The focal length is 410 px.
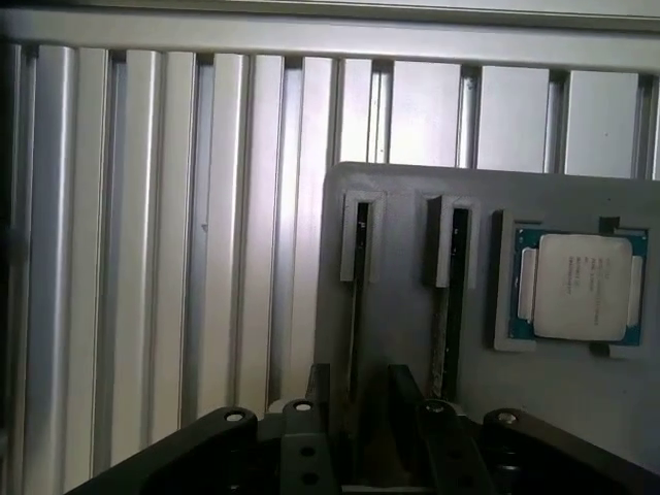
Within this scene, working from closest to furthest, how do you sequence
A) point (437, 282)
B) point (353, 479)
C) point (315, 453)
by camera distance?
point (315, 453) → point (437, 282) → point (353, 479)

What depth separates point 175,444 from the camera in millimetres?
86

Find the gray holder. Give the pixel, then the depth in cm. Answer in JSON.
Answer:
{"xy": [399, 222], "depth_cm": 17.5}

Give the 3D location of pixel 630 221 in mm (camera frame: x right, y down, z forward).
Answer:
(122, -13, 163)

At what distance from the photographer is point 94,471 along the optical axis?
18.3 cm

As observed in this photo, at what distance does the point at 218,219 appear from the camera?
0.18 meters

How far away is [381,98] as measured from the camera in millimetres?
182

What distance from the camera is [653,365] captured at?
0.17 m

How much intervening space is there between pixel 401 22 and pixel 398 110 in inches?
1.63

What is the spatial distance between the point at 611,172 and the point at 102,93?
23.0cm

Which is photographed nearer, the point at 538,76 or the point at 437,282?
the point at 437,282

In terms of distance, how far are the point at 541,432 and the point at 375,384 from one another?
90 millimetres

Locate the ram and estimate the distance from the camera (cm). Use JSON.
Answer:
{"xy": [354, 321], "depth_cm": 17.6}

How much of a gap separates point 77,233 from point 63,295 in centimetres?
2.9

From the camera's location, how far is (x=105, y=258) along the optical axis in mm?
183

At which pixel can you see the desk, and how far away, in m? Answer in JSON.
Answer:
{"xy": [156, 226], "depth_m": 0.183}

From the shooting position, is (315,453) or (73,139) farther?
(73,139)

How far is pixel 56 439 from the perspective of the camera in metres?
0.18

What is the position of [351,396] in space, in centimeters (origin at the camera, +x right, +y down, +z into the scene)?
(0.9, 6.3, 17.6)

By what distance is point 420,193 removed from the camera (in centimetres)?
17.5
